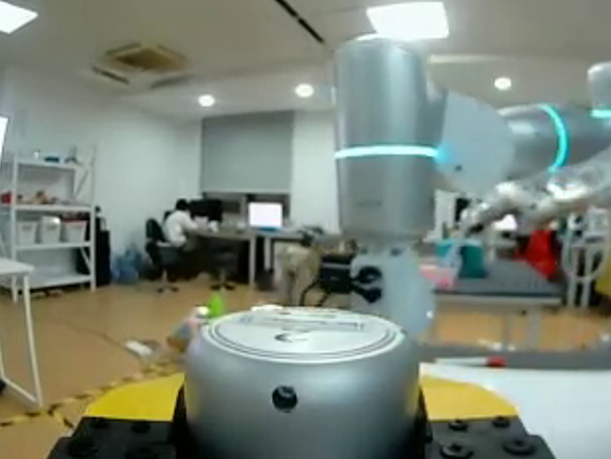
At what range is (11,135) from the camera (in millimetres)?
3802

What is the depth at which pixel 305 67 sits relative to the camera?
4.226m

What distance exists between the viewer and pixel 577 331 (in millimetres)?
3172

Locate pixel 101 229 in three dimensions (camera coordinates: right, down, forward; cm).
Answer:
(-258.3, 3.5, 495.0)

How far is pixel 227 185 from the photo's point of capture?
5872 mm

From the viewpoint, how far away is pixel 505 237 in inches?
187.67

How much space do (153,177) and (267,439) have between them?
608.8cm

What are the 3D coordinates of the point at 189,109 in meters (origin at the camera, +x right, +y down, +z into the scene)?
(-1.634, -1.666, 5.628)

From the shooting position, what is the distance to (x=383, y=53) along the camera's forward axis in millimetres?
357

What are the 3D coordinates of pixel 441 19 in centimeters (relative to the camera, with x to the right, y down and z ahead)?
(110.5, -168.1, 299.9)

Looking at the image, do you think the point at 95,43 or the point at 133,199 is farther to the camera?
the point at 133,199

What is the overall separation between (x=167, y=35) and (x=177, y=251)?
2.783 metres

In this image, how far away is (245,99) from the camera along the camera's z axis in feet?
17.128

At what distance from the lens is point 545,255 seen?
3934 mm

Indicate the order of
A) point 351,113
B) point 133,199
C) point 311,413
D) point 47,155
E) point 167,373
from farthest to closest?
point 133,199 → point 47,155 → point 167,373 → point 351,113 → point 311,413

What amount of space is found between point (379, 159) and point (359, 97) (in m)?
0.060

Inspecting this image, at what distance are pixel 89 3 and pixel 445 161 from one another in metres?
3.416

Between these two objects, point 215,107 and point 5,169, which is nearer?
point 5,169

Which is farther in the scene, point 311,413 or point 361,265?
point 361,265

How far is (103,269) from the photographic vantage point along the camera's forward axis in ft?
16.145

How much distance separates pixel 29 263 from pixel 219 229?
2573 mm

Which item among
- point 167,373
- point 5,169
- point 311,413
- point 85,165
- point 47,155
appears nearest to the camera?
point 311,413

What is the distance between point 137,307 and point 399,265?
4.120m
